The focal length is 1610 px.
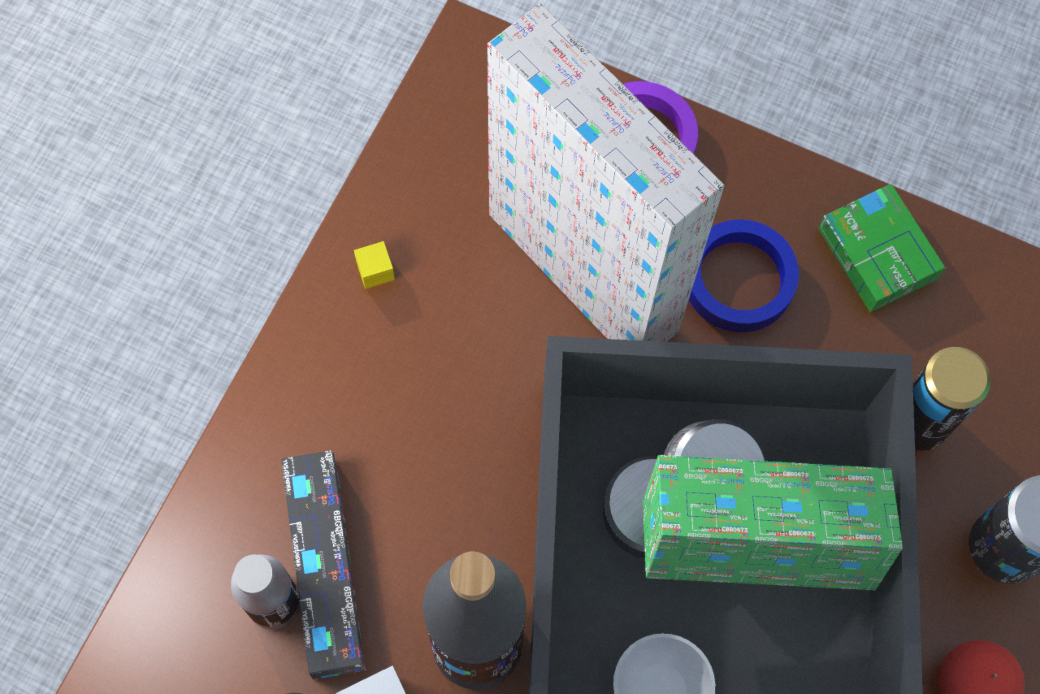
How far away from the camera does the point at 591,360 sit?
1.34 meters

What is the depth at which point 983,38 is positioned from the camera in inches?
95.54

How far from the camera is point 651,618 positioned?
4.478ft

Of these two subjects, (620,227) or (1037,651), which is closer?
(620,227)

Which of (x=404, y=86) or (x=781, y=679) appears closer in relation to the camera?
(x=781, y=679)

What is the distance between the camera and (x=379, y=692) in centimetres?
127.6

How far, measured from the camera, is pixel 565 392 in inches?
55.96

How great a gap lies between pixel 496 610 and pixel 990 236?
25.24 inches

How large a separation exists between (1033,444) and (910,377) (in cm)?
18.3

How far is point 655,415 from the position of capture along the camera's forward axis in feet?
4.67

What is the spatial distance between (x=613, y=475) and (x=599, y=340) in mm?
145

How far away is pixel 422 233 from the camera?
148.3 cm

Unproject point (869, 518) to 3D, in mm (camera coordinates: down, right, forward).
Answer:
(133, 271, 1246)

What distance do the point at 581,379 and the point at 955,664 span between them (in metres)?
0.39

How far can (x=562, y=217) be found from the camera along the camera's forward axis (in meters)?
1.32

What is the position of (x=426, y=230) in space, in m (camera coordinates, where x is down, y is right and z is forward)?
(-0.108, -0.086, 1.484)

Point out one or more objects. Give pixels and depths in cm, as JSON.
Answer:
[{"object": "box", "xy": [881, 248], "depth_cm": 145.2}]

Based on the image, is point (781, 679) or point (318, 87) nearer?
point (781, 679)
